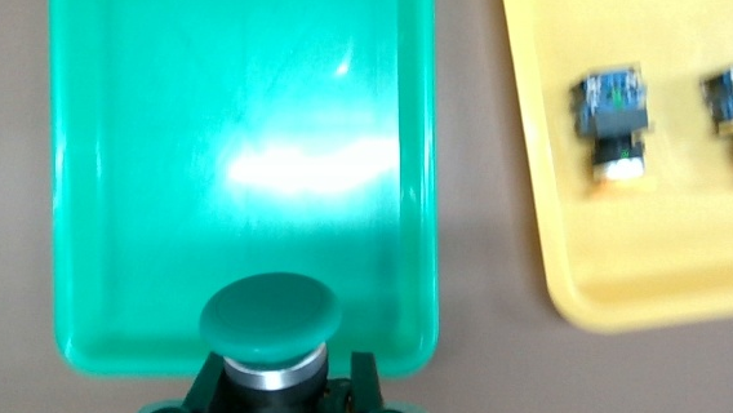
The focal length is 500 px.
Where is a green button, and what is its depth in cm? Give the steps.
Position in the image: (265, 318)
Edge pixels: (200, 318), (340, 318)
Size in the image = 340 − 200 = 140 px
Actual size ≈ 3.8 cm
Depth = focal length × actual size / size in the image = 500 × 3.8 / 140 = 13.6 cm
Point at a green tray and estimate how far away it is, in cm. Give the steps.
Position in the image: (241, 31)
Edge pixels: (51, 134), (432, 129)
Size in the image = √((432 − 51)² + (134 − 129)²) = 381 px
Actual size ≈ 24.8 cm
Depth = focal length × actual size / size in the image = 500 × 24.8 / 381 = 32.5 cm
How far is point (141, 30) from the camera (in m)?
0.35
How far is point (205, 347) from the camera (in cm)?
33.8
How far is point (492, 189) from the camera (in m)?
0.34
